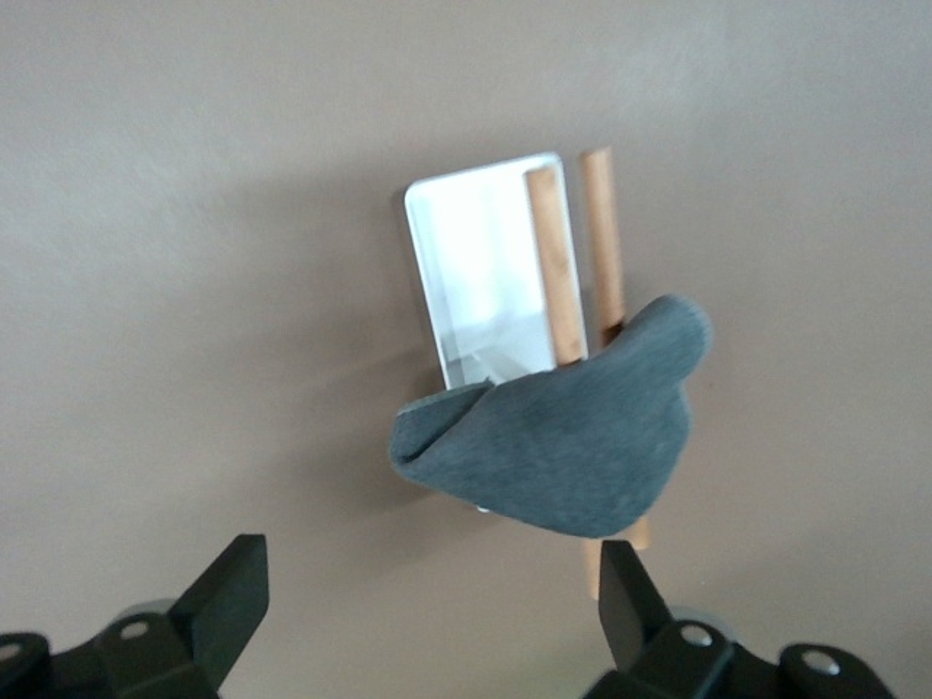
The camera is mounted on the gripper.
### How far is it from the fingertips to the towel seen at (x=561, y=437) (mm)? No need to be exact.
121

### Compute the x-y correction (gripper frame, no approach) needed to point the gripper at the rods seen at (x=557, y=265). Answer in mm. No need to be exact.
right: 49, up: 94

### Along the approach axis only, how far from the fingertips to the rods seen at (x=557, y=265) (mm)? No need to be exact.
97

